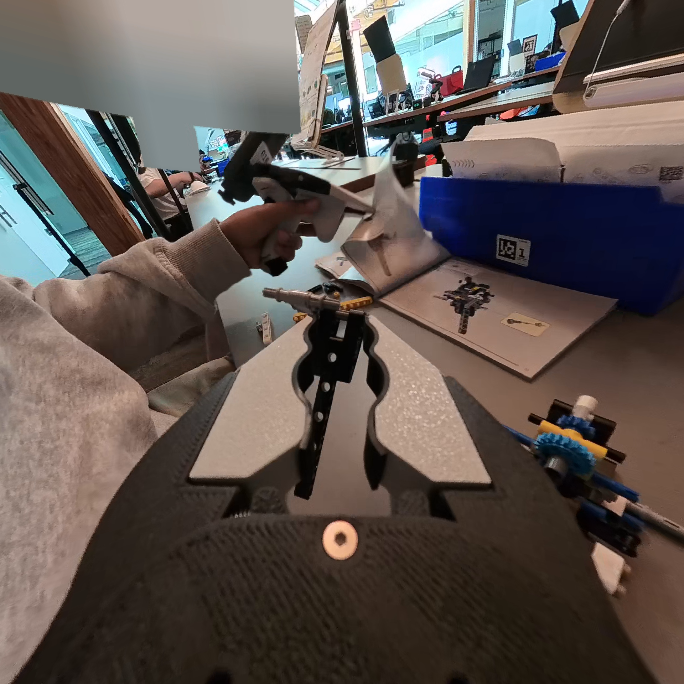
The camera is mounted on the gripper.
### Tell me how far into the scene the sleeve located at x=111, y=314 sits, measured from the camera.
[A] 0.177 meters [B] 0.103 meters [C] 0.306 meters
C

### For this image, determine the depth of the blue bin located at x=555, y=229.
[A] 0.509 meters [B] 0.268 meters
B

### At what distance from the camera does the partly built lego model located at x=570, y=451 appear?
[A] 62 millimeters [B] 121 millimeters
B

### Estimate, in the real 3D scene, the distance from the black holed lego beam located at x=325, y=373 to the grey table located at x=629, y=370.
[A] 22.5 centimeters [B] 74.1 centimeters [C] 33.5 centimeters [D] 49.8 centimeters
A

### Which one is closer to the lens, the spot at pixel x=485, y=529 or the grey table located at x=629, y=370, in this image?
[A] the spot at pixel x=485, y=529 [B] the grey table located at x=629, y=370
A

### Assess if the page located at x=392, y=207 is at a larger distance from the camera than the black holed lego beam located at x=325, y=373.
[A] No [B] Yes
B

